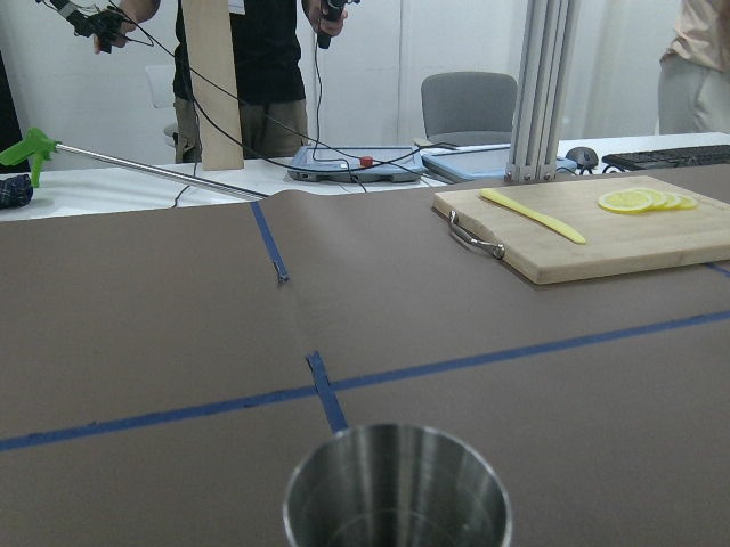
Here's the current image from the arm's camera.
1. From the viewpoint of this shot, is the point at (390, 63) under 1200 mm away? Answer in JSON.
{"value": false}
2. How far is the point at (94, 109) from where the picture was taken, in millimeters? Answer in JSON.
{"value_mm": 2274}
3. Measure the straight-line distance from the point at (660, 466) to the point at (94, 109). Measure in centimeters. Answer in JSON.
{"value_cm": 252.9}
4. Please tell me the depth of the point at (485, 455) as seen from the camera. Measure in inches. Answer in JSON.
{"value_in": 11.2}
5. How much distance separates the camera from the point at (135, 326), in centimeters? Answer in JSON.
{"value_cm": 40.2}
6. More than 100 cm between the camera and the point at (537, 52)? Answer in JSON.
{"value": false}
